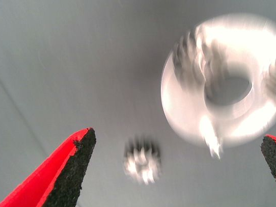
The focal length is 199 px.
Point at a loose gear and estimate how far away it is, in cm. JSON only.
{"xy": [141, 159], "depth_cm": 24.0}
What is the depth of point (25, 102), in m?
0.19
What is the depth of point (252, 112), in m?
0.21
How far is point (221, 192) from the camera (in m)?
0.28
